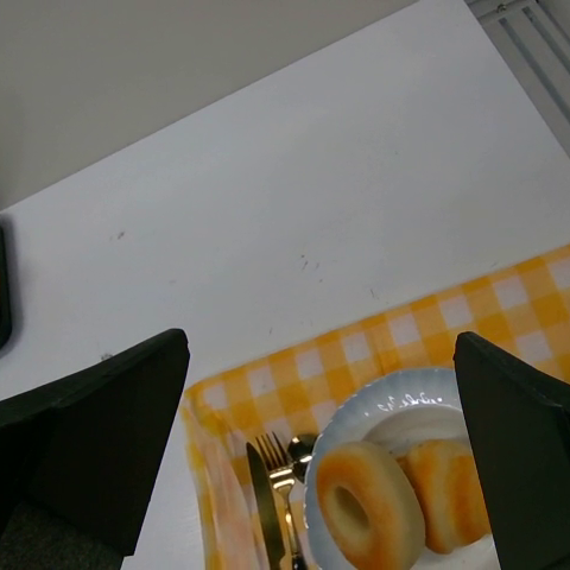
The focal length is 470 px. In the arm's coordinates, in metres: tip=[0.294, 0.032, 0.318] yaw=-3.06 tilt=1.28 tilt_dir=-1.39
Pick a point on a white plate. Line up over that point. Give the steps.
White plate: pixel (406, 409)
Going straight down, the gripper lands at: (440, 424)
Gap right in the picture ~ -0.027 m
Gap up in the picture ~ 0.012 m
Picture right, in the arm's axes = (cos(yaw), sin(yaw)) = (cos(-3.06), sin(-3.06)) = (-0.997, -0.082)
Picture up, in the arm's axes = (-sin(yaw), cos(yaw)) = (0.082, -0.997)
Move = gap right * picture right + gap up * picture up = -0.027 * (-0.997, -0.082) + 0.012 * (0.082, -0.997) = (0.028, -0.010) m
Goal = tip + move = (0.294, 0.032) + (0.028, -0.010) = (0.322, 0.022) m
Distance to move = sqrt(0.028**2 + (-0.010)**2) = 0.030 m
Lined up before the move (within 0.02 m)? 0.030 >= 0.02, so no
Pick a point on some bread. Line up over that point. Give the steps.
Bread: pixel (369, 507)
Going straight down, the gripper lands at: (440, 424)
Gap right in the picture ~ -0.044 m
Gap up in the picture ~ -0.062 m
Picture right, in the arm's axes = (cos(yaw), sin(yaw)) = (cos(-3.06), sin(-3.06)) = (-0.997, -0.082)
Picture up, in the arm's axes = (-sin(yaw), cos(yaw)) = (0.082, -0.997)
Move = gap right * picture right + gap up * picture up = -0.044 * (-0.997, -0.082) + (-0.062) * (0.082, -0.997) = (0.039, 0.065) m
Goal = tip + move = (0.294, 0.032) + (0.039, 0.065) = (0.333, 0.097) m
Distance to move = sqrt(0.039**2 + 0.065**2) = 0.076 m
Lined up before the move (within 0.02 m)? 0.076 >= 0.02, so no
